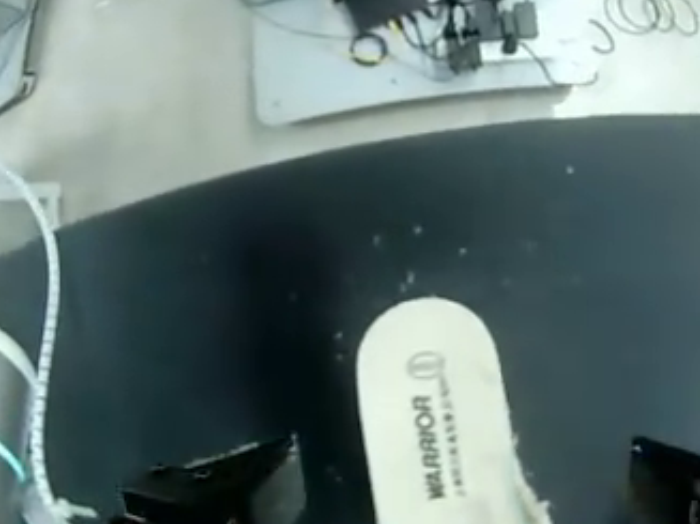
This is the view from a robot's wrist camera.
Which is the far one, pixel (636, 330) or pixel (574, 54)?
Answer: pixel (574, 54)
Verify: pixel (253, 227) has smaller depth from the camera than pixel (619, 97).
Answer: yes
Okay, pixel (564, 22) versus pixel (497, 403): which one's closer to the camera?
Answer: pixel (497, 403)
Quick one: depth of pixel (499, 60)? I need it in centimetres.
Answer: 88.2
Pixel (636, 330) to pixel (253, 227), how far? I need it in centimetres.
Answer: 32.1
What's the straight distance from pixel (499, 60) over to pixel (564, 22)? I need it in centimetres.
Answer: 19.9
